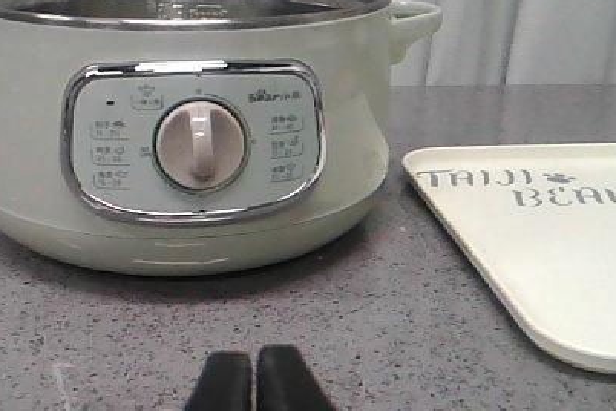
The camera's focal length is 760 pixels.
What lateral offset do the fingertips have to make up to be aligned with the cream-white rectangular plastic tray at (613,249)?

0.207 m right

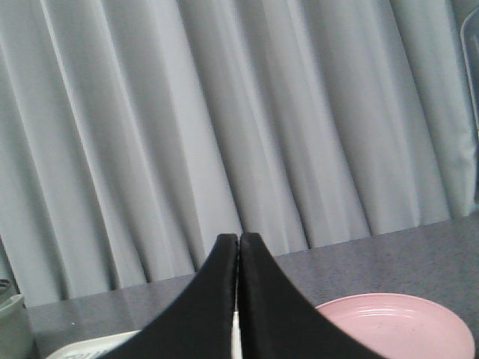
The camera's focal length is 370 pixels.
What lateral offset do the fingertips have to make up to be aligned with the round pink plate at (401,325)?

0.189 m right

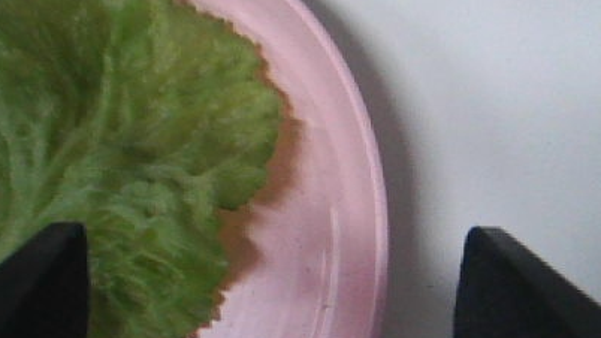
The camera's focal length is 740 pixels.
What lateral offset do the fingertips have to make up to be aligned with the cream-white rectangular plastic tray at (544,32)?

0.080 m right

